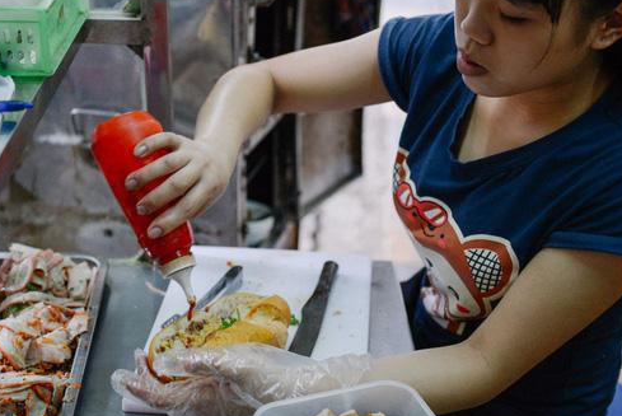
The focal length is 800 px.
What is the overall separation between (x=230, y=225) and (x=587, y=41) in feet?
5.79

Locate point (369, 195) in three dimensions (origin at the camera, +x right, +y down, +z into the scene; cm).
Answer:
(39, -8, 536)

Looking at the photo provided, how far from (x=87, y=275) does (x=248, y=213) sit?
1.86 meters

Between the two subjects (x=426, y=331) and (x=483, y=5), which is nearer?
(x=483, y=5)

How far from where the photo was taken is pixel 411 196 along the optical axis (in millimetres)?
1640

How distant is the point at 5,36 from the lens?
115 centimetres

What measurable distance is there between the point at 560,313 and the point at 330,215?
149 inches

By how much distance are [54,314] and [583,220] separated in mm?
993

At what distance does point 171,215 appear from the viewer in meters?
1.25

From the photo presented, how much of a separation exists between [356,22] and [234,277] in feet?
7.15

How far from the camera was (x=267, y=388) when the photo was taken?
4.19 ft

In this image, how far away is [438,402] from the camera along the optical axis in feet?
4.44

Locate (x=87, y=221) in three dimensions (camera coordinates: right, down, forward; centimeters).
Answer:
(-82, 5, 290)

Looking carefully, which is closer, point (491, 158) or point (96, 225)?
point (491, 158)

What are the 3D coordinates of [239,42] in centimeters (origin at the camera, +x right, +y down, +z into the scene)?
(-23, -53, 257)

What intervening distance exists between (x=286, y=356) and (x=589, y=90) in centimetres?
72

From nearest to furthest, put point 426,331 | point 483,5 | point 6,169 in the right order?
point 6,169 < point 483,5 < point 426,331

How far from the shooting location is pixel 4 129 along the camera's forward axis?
1.03m

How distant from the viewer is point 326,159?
4.02 m

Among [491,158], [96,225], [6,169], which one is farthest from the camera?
[96,225]

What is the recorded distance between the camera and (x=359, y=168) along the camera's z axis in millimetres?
4181

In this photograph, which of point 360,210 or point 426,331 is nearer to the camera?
point 426,331

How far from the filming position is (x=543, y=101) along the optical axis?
1484mm
